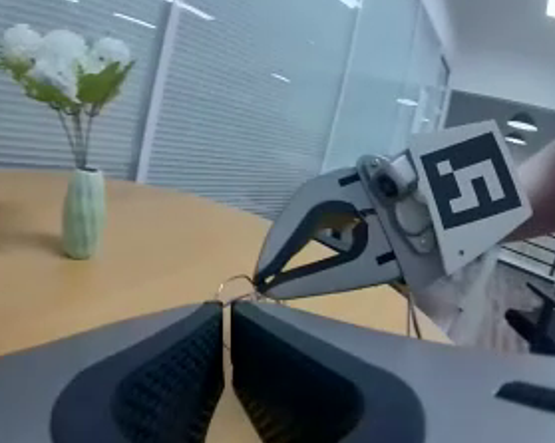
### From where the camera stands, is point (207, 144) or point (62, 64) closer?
Point (62, 64).

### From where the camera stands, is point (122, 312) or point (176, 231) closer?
Point (122, 312).

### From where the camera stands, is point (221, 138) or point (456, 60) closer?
Point (221, 138).

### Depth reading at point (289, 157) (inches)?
56.5 in.

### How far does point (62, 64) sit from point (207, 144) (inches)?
32.3 in.

